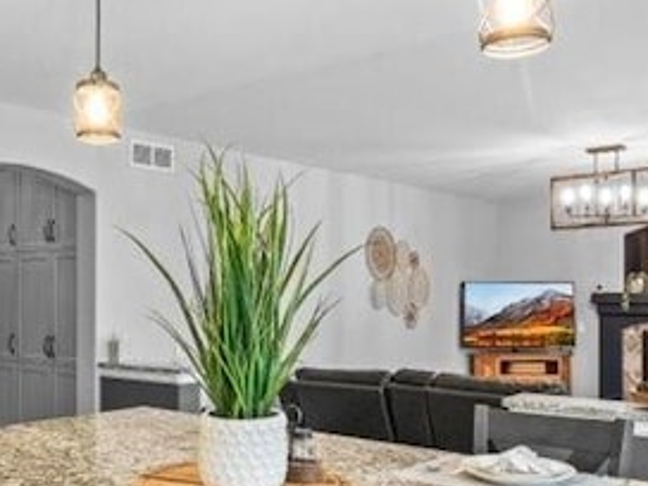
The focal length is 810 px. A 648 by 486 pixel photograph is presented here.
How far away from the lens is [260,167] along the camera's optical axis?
651 centimetres

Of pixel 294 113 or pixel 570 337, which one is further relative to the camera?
pixel 570 337

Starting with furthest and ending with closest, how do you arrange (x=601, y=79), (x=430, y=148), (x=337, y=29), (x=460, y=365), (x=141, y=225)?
(x=460, y=365)
(x=430, y=148)
(x=141, y=225)
(x=601, y=79)
(x=337, y=29)

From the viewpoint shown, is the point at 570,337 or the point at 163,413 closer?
the point at 163,413

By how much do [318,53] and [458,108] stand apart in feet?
4.70

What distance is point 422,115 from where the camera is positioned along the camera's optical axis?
16.7 feet

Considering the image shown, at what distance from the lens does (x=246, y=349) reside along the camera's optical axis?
5.12 ft

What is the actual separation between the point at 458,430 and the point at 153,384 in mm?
1756

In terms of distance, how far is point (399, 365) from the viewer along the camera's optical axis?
25.7 feet

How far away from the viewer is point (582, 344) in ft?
29.5

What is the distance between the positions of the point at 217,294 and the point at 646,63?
3.21 meters

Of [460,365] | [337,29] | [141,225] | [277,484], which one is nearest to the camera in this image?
[277,484]

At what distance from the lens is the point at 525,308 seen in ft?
29.8

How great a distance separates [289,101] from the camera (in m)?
4.71

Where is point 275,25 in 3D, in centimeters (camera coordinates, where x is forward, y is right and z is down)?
(339, -21, -89)

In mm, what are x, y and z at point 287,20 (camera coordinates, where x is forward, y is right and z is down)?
(3335, -158, -895)

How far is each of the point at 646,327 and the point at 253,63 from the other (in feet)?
20.4

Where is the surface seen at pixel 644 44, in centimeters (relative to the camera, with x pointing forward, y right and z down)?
(377, 141, -87)

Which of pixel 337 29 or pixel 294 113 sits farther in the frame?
pixel 294 113

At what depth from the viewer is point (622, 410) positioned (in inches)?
103

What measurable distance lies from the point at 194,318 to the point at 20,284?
4.52 meters

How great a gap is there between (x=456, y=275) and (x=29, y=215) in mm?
4876

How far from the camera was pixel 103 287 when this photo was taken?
16.3 ft
